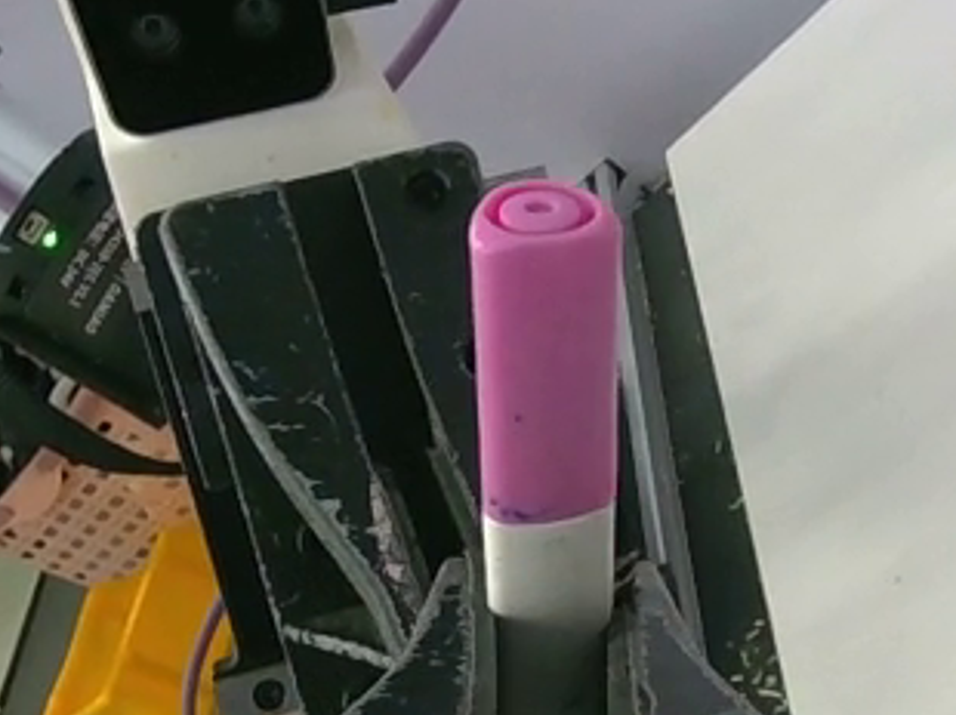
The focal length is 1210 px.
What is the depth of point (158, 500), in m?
0.938
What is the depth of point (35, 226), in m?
0.261
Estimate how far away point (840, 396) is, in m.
0.522
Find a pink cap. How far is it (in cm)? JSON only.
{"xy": [547, 251], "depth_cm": 9.3}
